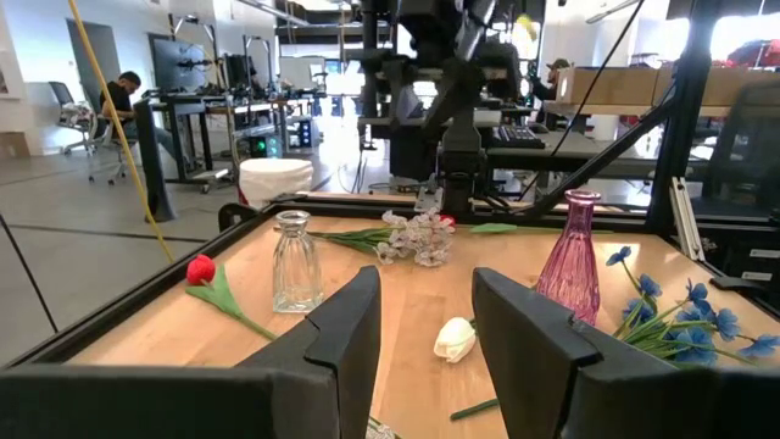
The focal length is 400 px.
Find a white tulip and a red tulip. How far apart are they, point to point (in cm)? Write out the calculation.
White tulip: at (456, 339), depth ≈ 37.5 cm
Red tulip: at (201, 268), depth ≈ 51.0 cm
Difference across the image ≈ 31.3 cm
Depth difference = 51.0 − 37.5 = 13.5 cm
Distance = √(difference across the image² + depth difference²) = √(31.3² + 13.5²) = 34.1 cm
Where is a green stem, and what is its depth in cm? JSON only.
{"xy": [483, 406], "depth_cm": 32.4}
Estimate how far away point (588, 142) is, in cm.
133.1
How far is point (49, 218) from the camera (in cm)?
330.1
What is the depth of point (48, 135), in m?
5.088
